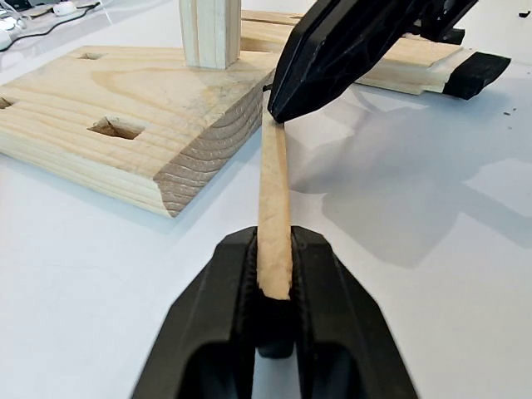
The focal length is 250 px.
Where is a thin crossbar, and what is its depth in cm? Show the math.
Location: (272, 179)
Opposite edges: (259, 198), (289, 198)
Span in pixels = 289 - 259 = 30 px
Actual span: about 1.1 cm
Depth = focal length * actual span / span in pixels = 250 * 1.1 / 30 = 9.2 cm
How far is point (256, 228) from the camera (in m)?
0.087
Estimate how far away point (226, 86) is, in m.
0.163
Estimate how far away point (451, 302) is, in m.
0.093
